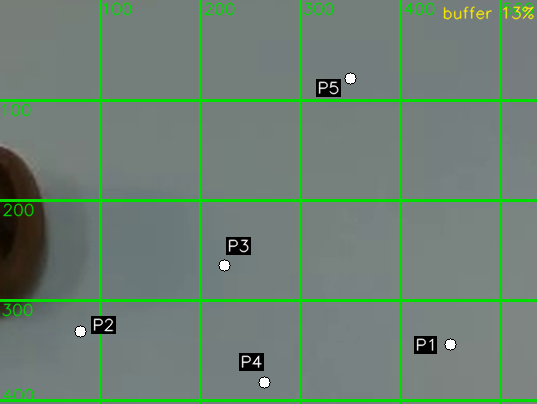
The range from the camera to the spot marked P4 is 46cm.
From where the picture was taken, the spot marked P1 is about 47cm away.
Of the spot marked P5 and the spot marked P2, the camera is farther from the spot marked P5.
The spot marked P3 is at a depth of 50cm.
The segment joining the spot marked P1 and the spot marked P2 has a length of 14cm.
